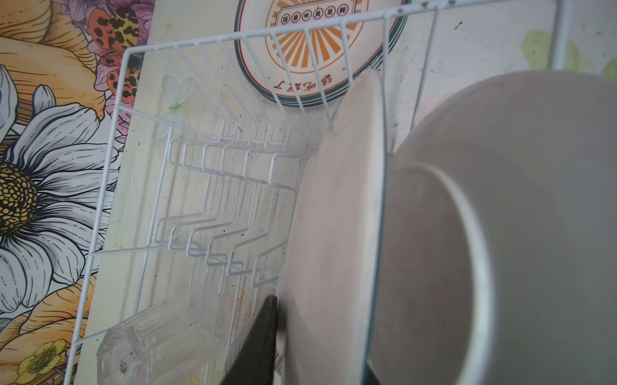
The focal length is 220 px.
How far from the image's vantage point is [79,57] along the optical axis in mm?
346

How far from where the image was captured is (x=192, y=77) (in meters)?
0.347

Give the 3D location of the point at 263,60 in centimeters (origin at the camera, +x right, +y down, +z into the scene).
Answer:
(-4.6, -14.3, 26.5)

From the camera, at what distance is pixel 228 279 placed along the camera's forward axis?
0.288m

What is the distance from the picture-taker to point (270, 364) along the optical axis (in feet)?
0.209

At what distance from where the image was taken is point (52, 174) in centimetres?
34.6

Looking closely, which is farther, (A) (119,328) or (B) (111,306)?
(B) (111,306)

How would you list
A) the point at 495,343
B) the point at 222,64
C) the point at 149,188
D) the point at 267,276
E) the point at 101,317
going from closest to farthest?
the point at 495,343, the point at 267,276, the point at 222,64, the point at 149,188, the point at 101,317

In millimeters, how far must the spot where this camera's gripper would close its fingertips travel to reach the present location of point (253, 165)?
217

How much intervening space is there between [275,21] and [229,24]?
104 millimetres

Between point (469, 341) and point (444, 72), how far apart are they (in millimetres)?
220

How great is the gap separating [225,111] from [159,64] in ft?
0.602

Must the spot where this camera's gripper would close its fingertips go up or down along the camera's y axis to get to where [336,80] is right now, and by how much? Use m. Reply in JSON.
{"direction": "up", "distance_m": 0.151}

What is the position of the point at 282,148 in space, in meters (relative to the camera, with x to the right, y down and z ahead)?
(-0.023, -0.043, 0.271)

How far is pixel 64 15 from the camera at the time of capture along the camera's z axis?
324 mm

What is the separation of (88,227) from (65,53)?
0.276 meters

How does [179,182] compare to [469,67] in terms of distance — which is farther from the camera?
[179,182]

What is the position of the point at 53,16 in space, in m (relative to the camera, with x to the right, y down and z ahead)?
(-0.359, -0.230, 0.314)

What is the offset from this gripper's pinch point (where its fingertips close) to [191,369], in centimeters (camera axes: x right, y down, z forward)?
(-10.9, 12.2, 12.3)

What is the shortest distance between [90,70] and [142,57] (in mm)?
94

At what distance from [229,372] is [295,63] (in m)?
0.263

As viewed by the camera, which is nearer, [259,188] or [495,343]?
[495,343]

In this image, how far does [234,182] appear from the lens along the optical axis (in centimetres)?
29.8

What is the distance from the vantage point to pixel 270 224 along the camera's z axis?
270mm

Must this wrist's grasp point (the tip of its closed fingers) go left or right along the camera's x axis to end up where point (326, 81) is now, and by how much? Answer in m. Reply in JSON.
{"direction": "right", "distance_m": 0.027}

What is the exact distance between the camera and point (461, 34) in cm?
20.5

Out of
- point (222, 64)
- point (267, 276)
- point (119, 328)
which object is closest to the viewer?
point (119, 328)
